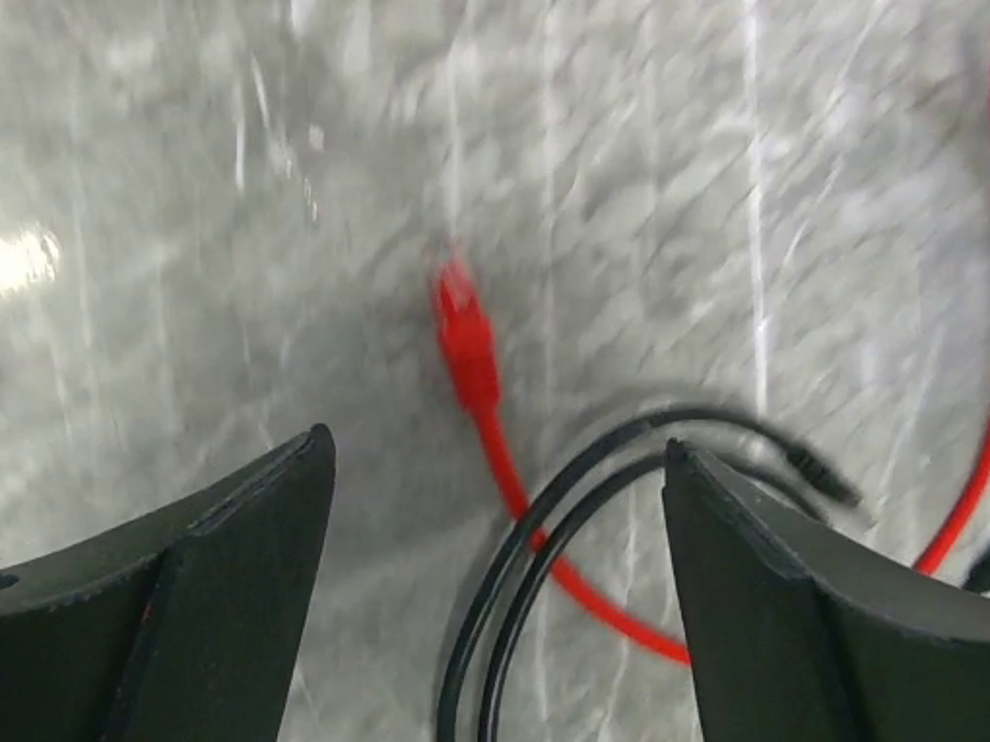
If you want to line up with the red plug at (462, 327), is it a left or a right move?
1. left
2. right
1. left
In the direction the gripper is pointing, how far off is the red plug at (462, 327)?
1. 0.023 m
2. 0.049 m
2. 0.049 m
